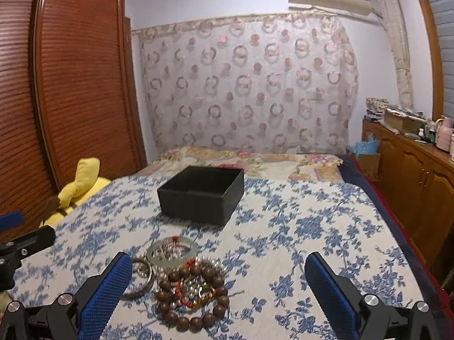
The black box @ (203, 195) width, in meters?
Somewhere near 0.155 meters.
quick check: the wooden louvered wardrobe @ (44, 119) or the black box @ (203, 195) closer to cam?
The black box is the nearer one.
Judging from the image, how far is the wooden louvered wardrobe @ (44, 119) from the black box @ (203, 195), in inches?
Close to 34.8 inches.
